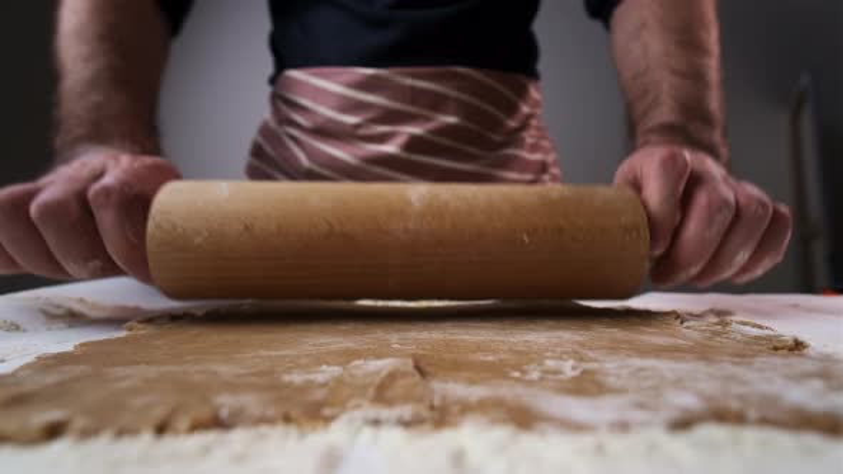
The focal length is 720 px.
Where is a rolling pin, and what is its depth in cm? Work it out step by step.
Pixel: (396, 241)
Edges: (147, 241), (645, 241)
Size in pixels = 645 − 147 = 498 px
Physical size ≈ 25.0 cm
Depth = focal length × physical size / size in pixels = 720 × 25.0 / 498 = 36.1 cm
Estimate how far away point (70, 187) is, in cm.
35.3
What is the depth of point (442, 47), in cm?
53.6
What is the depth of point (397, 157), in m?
0.529
